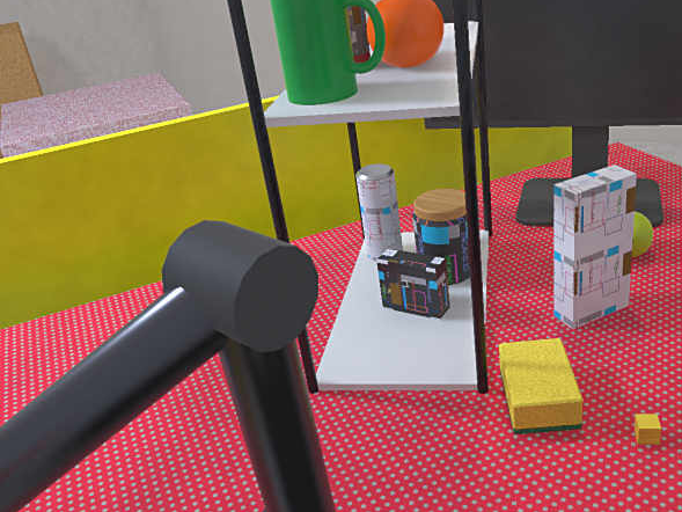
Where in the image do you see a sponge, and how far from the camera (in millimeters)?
[540,387], 698 millimeters

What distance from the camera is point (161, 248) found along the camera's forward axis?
46.96 inches

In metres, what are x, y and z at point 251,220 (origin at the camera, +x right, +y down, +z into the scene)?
(-0.151, -0.060, 1.233)

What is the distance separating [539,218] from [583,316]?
0.28 meters

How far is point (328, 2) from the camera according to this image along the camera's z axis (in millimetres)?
638

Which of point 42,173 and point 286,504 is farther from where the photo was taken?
point 42,173

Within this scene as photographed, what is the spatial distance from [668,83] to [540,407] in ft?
1.88

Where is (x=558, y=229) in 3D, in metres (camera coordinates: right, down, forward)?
(0.250, -0.030, 0.800)

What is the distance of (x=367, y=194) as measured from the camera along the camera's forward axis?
981 millimetres

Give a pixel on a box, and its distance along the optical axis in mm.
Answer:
[593, 244], 793 mm

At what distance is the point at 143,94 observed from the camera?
98.01 inches

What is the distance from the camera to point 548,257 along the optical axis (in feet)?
3.25

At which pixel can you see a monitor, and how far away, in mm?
(624, 60), 995 mm

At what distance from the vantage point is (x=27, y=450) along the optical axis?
379 mm

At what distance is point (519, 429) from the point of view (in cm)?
69.7

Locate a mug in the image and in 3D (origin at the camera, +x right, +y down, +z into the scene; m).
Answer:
(320, 38), at (-0.018, -0.197, 0.648)

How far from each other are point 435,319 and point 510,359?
0.15m

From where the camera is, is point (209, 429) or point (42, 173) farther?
point (42, 173)

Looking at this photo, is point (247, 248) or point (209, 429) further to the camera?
point (209, 429)

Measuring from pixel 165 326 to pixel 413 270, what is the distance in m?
0.53

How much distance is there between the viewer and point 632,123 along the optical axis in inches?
40.69
